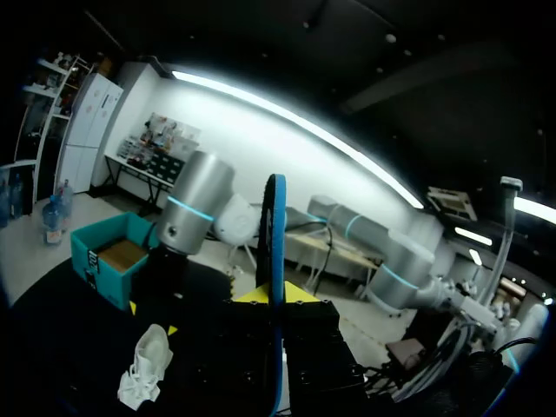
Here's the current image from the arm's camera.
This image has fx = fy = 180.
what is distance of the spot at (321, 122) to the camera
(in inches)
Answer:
112.0 inches
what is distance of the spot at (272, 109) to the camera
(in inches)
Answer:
104.2 inches
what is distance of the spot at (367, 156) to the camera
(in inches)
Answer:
110.8 inches
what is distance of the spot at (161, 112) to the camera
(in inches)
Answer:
100.4 inches
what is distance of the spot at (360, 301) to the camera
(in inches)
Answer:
124.3 inches
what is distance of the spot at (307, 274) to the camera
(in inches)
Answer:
137.2 inches
